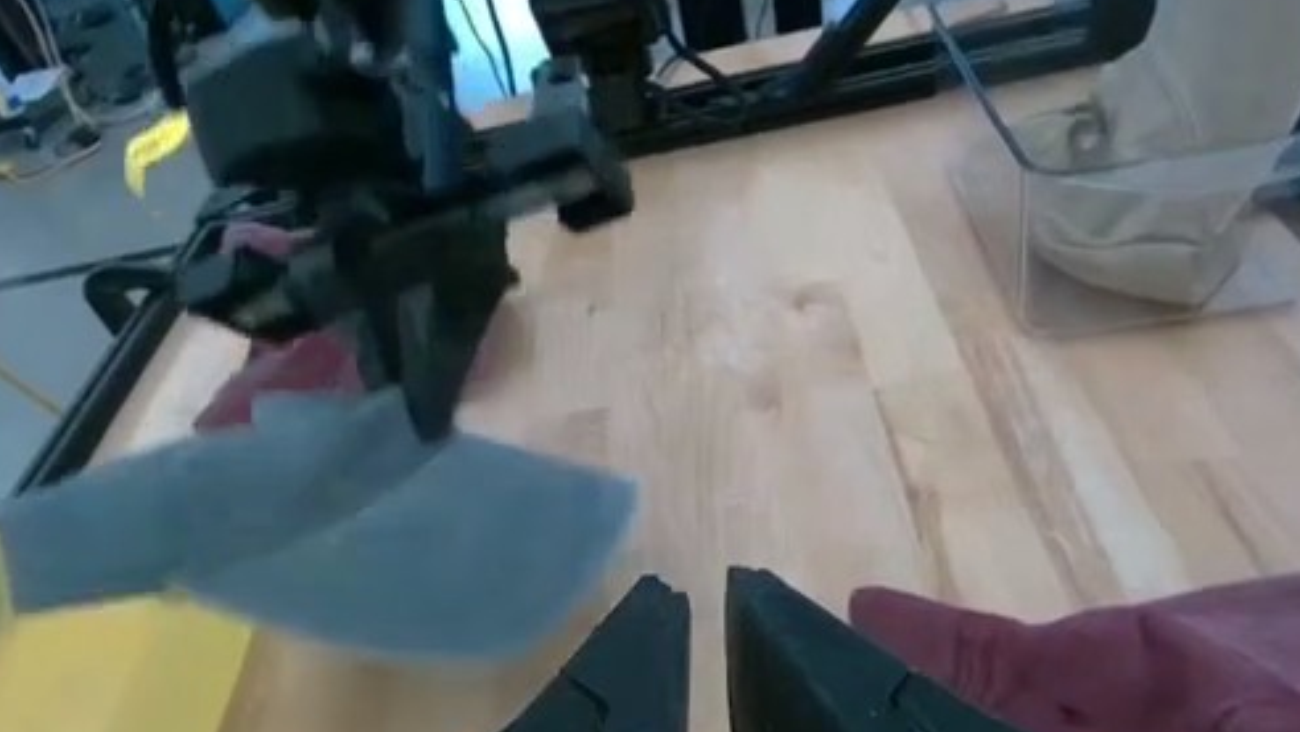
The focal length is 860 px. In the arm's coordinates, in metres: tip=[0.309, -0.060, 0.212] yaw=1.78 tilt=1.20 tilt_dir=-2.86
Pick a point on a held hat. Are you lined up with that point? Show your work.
Held hat: pixel (347, 540)
Spot straight below the gripper: below the picture
Error right in the picture ≈ -0.119 m
Error up in the picture ≈ 0.116 m
Picture right, in the arm's axes = (cos(yaw), sin(yaw)) = (cos(1.78), sin(1.78)) = (-0.208, 0.978)
Picture up, in the arm's axes = (-sin(yaw), cos(yaw)) = (-0.978, -0.208)
Move = error right · picture right + error up · picture up = -0.119 · (-0.208, 0.978) + 0.116 · (-0.978, -0.208) = (-0.089, -0.141) m
Target = tip + move = (0.309, -0.060) + (-0.089, -0.141) = (0.220, -0.201) m
Distance to move = √((-0.089)² + (-0.141)²) = 0.167 m
Lined up (within 0.02 m)? 0.167 ≥ 0.02, so no
